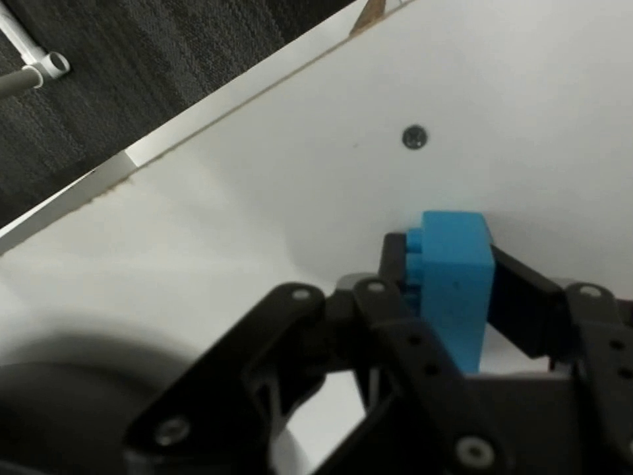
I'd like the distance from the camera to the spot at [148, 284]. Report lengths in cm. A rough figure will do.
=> 19 cm.
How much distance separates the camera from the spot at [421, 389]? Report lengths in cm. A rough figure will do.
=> 8 cm.
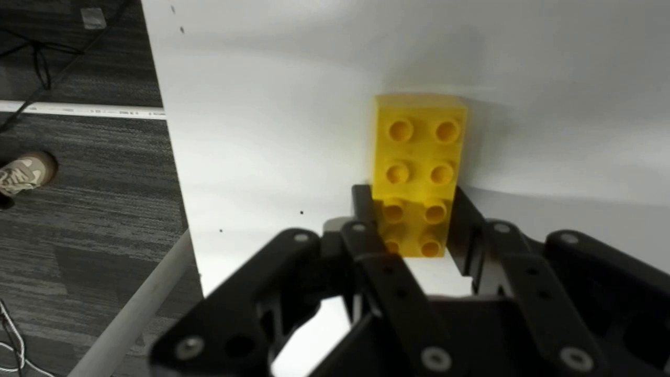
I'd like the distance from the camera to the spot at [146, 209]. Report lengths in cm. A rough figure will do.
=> 125 cm.
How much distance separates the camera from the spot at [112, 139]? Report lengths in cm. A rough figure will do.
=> 114 cm.
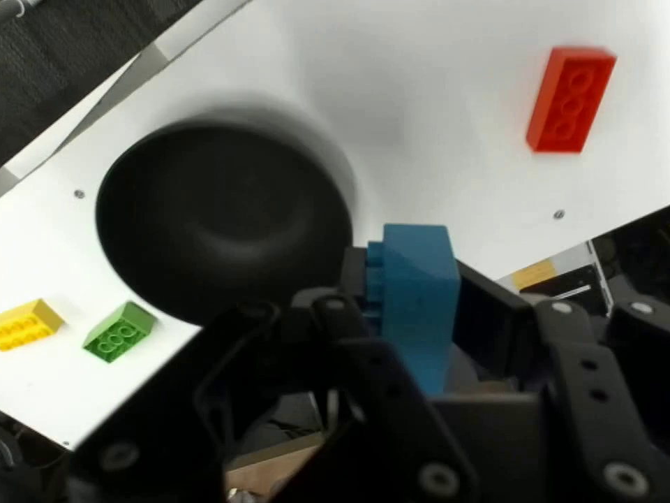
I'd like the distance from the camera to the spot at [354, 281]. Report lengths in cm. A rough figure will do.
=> 15 cm.
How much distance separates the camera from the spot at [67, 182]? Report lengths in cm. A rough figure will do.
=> 38 cm.
